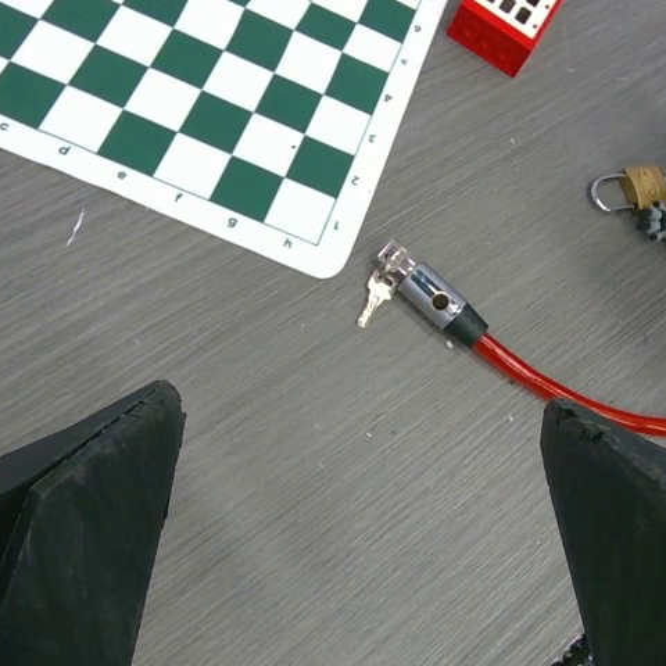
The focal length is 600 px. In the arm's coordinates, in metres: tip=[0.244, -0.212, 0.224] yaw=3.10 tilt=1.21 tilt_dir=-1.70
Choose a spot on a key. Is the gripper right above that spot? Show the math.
Key: pixel (379, 285)
Going straight down, the gripper lands at: (286, 484)
Gap right in the picture: about 0.054 m
Gap up in the picture: about 0.127 m
Picture right, in the arm's axes = (cos(yaw), sin(yaw)) = (cos(3.10), sin(3.10)) = (-0.999, 0.042)
Picture up, in the arm's axes = (-sin(yaw), cos(yaw)) = (-0.042, -0.999)
Move = gap right * picture right + gap up * picture up = 0.054 * (-0.999, 0.042) + 0.127 * (-0.042, -0.999) = (-0.059, -0.125) m
Target = tip + move = (0.244, -0.212) + (-0.059, -0.125) = (0.185, -0.337) m
Distance to move = sqrt((-0.059)^2 + (-0.125)^2) = 0.138 m
Lined up (within 0.02 m)? 0.138 >= 0.02, so no
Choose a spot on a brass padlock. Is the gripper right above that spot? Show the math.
Brass padlock: pixel (648, 183)
Going straight down, the gripper lands at: (286, 484)
Gap right in the picture: about 0.263 m
Gap up in the picture: about 0.227 m
Picture right, in the arm's axes = (cos(yaw), sin(yaw)) = (cos(3.10), sin(3.10)) = (-0.999, 0.042)
Picture up, in the arm's axes = (-sin(yaw), cos(yaw)) = (-0.042, -0.999)
Move = gap right * picture right + gap up * picture up = 0.263 * (-0.999, 0.042) + 0.227 * (-0.042, -0.999) = (-0.272, -0.216) m
Target = tip + move = (0.244, -0.212) + (-0.272, -0.216) = (-0.028, -0.428) m
Distance to move = sqrt((-0.272)^2 + (-0.216)^2) = 0.347 m
Lined up (within 0.02 m)? 0.347 >= 0.02, so no
